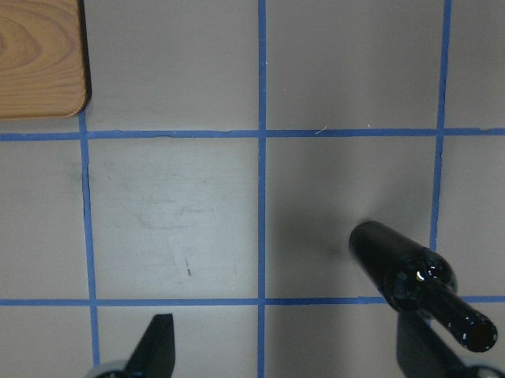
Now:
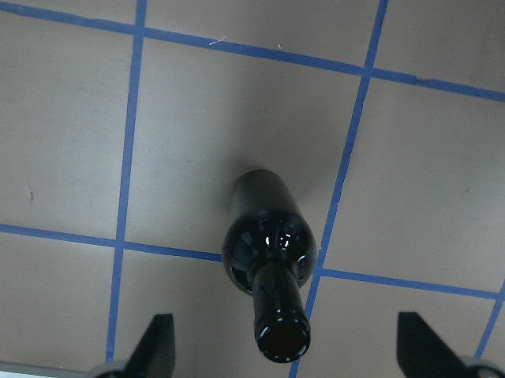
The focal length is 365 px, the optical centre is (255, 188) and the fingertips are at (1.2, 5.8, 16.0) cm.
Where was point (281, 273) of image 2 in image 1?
[448, 294]
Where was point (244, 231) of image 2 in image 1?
[398, 272]
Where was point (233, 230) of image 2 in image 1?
[388, 272]
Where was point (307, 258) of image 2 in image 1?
[453, 280]
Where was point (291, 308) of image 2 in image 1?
[474, 313]
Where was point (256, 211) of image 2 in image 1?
[398, 255]
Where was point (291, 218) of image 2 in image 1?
[427, 254]
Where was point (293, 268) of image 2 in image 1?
[449, 289]
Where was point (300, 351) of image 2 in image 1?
[493, 339]
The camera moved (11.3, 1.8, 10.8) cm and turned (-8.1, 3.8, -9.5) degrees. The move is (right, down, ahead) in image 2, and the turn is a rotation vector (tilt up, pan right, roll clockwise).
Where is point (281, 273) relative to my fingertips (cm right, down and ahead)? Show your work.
Same point in image 1: (448, 294)
Lens distortion: small
With the camera's turn undone = (448, 294) rotated by (8.1, -3.8, 9.5) degrees = (398, 264)
Shift in x = 398 − 281 = 117 px
Pixels from centre = 398 − 255 = 143 px
Depth = (focal length × move right − pixels from centre × move ahead) ÷ shift = (365 × 11.3 − 143 × 10.8) ÷ 117 = (4124.5 − 1544.4) ÷ 117 = 2580.1 ÷ 117 = 22.1 cm
Right of the camera = (x − centre x) × depth ÷ focal length = (281 − 255) × 22.1 ÷ 365 = 1.6 cm
Down from the camera = (y − centre y) × depth ÷ focal length = (273 − 188) × 22.1 ÷ 365 = 5.1 cm
Offset = (right, down, depth) − fingertips = (1.6, 5.1, 22.1) − (1.2, 5.8, 16.0) = (0.4, -0.7, 6.1) cm
Would the fingertips close on that exact spot? no
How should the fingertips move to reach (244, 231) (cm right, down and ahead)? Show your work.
Same point in image 1: (398, 272)
Lens distortion: small
With the camera's turn undone = (398, 272) rotated by (8.1, -3.8, 9.5) degrees = (357, 237)
Shift in x = 357 − 244 = 113 px
Pixels from centre = 357 − 255 = 102 px
Depth = (focal length × move right − pixels from centre × move ahead) ÷ shift = (365 × 11.3 − 102 × 10.8) ÷ 113 = (4124.5 − 1101.6) ÷ 113 = 3022.9 ÷ 113 = 26.8 cm
Right of the camera = (x − centre x) × depth ÷ focal length = (244 − 255) × 26.8 ÷ 365 = -0.8 cm
Down from the camera = (y − centre y) × depth ÷ focal length = (231 − 188) × 26.8 ÷ 365 = 3.2 cm
Offset = (right, down, depth) − fingertips = (-0.8, 3.2, 26.8) − (1.2, 5.8, 16.0) = (-2.0, -2.6, 10.8) cm
Would the fingertips close on that exact spot? no
